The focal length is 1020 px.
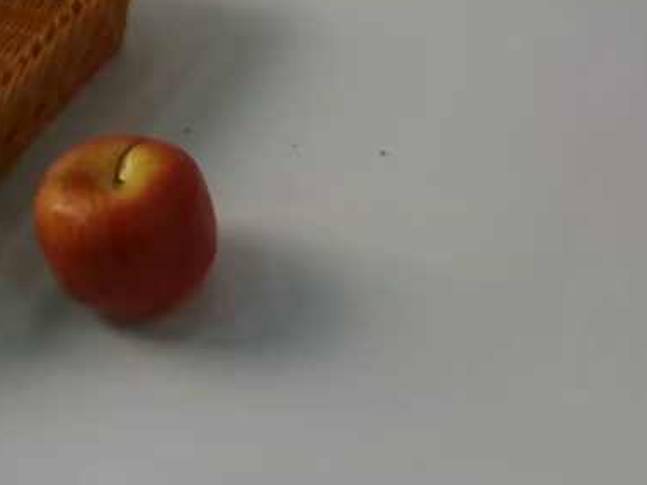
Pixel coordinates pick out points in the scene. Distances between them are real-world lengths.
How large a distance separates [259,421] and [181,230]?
9.0 cm

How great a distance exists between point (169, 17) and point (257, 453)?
0.320 meters

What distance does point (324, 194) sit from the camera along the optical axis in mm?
529

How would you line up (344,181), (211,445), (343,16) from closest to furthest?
1. (211,445)
2. (344,181)
3. (343,16)

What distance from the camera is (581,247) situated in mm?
491

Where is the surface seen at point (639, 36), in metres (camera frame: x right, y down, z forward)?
(0.182, -0.119, 0.595)

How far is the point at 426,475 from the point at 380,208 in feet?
0.503

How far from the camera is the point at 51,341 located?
1.570 feet

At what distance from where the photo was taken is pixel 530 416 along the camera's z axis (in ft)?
1.412

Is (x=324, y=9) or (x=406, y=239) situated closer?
(x=406, y=239)

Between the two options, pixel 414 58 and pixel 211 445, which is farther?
pixel 414 58

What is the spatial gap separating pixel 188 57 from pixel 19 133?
0.383 ft

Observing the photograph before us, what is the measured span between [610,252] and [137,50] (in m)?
0.308

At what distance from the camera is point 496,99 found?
0.568 metres

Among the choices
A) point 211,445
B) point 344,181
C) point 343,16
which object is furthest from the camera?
point 343,16

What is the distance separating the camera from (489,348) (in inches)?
17.94

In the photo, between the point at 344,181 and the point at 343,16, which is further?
the point at 343,16

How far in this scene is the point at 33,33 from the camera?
2.004 feet

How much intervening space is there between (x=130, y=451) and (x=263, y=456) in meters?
0.057

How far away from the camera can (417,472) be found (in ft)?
1.369

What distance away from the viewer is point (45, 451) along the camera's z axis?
0.439m

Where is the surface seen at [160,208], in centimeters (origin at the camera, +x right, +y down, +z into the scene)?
(-7.0, -1.5, 44.3)

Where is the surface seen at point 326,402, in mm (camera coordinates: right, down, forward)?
(1, 69, 444)
